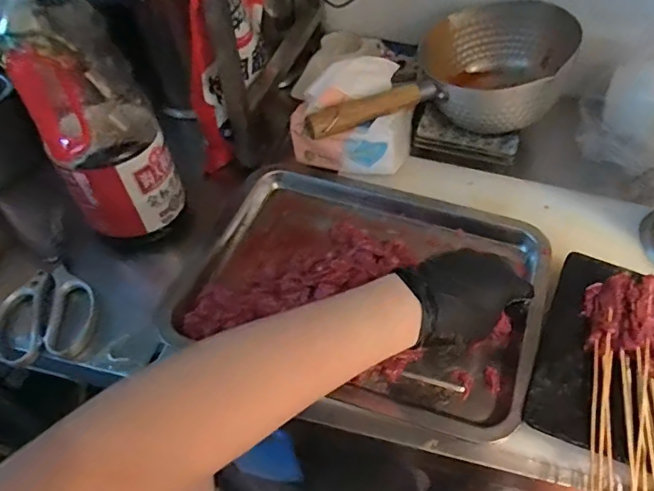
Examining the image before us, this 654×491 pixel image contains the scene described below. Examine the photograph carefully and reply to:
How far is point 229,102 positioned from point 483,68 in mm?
358

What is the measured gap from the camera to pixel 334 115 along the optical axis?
1.950 ft

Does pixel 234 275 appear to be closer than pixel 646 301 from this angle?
No

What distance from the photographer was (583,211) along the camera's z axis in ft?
1.94

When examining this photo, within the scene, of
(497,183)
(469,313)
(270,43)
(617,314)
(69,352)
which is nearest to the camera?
(469,313)

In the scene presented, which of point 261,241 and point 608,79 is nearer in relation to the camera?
point 261,241

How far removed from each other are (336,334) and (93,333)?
11.87 inches

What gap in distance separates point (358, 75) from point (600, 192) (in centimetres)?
35.1

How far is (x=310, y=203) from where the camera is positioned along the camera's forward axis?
598 mm

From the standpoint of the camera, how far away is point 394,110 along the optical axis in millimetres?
620

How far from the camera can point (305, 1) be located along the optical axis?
74.0 cm

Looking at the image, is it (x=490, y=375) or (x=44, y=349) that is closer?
(x=490, y=375)

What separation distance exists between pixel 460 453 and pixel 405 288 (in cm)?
16.9

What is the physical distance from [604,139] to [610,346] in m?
0.32

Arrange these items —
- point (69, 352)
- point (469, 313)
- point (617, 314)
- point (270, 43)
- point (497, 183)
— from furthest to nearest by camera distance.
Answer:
1. point (270, 43)
2. point (497, 183)
3. point (69, 352)
4. point (617, 314)
5. point (469, 313)

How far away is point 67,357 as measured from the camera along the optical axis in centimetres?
51.9

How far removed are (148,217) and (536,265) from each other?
0.42 metres

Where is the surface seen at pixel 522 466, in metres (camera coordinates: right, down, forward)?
(0.174, 0.195, 0.408)

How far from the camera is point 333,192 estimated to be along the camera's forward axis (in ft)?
2.02

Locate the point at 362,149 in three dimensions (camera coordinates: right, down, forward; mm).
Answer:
(45, -109, 596)

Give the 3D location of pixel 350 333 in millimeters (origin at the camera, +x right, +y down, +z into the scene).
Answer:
(18, 64, 356)

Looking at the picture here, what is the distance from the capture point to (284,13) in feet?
2.38

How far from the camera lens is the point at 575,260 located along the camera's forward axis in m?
0.50
